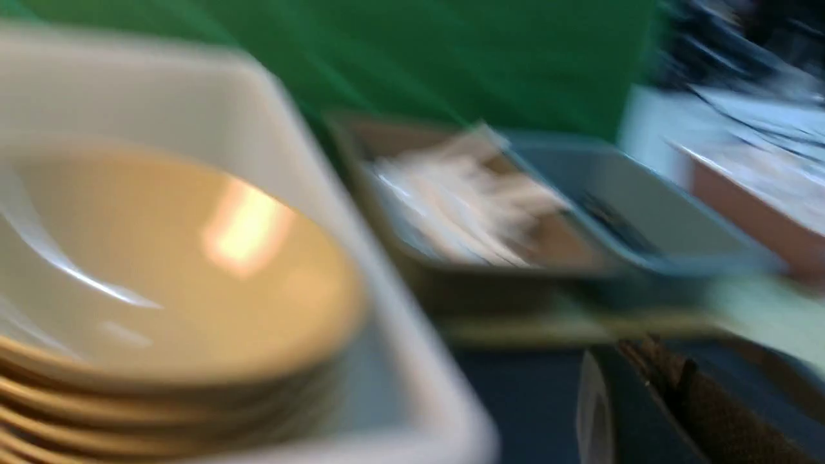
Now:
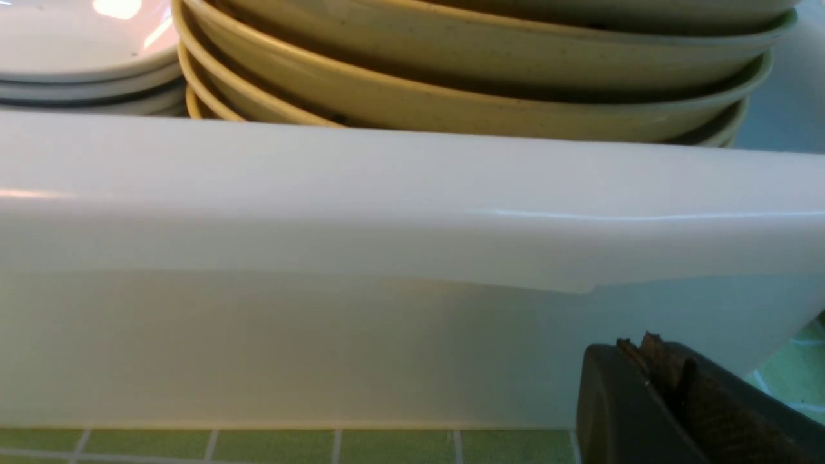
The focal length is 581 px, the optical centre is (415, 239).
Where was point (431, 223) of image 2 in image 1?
out of view
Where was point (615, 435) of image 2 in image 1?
on the gripper
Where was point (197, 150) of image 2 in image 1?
out of view
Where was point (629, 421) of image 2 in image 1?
on the gripper
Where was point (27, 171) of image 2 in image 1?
out of view
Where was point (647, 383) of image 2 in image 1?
on the gripper
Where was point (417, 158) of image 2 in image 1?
out of view
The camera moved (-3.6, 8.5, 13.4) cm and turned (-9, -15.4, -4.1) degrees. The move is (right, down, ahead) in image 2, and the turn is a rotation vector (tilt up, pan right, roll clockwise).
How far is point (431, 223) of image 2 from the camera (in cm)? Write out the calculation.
Match in image 1: out of view, so can't triangulate
Depth by eye ≈ 13.3 cm
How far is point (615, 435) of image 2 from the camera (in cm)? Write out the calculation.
Match in image 1: it moves with the camera, so can't triangulate
Depth by eye ≈ 8.5 cm
